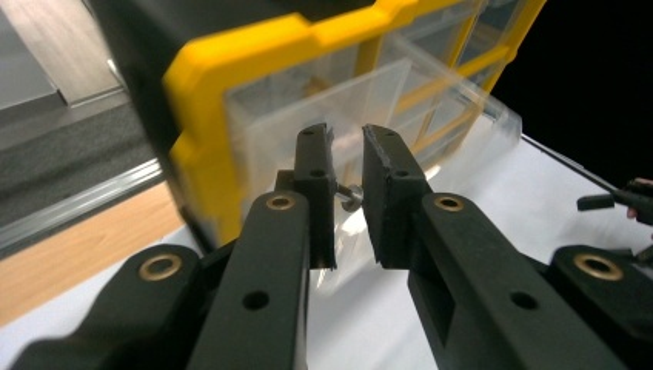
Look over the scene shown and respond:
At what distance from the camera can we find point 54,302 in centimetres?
37.0

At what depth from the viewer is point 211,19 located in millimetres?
161

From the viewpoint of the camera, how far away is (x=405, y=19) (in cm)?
20.9

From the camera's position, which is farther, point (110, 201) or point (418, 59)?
point (110, 201)

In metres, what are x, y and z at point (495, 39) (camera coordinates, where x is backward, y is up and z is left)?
(-0.372, 0.163, -0.192)

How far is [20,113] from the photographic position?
1.47m

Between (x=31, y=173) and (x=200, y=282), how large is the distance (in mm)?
1695

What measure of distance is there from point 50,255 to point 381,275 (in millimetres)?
425

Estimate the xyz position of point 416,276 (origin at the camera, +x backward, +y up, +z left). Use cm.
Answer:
(-7.9, -2.2, -2.2)

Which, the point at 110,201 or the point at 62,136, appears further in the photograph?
the point at 62,136

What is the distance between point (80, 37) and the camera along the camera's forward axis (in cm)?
196.3

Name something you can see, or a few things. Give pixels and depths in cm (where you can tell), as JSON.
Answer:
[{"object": "small metal screw", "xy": [350, 198]}, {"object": "drawer", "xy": [370, 99], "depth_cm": 20.1}]

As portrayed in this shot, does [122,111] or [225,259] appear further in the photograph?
[122,111]

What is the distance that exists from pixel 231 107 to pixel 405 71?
11.2cm

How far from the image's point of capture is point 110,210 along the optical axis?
47.3 centimetres

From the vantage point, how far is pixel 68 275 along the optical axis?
409mm

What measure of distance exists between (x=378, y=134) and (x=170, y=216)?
1.453 ft

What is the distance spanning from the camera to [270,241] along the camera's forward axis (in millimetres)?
64
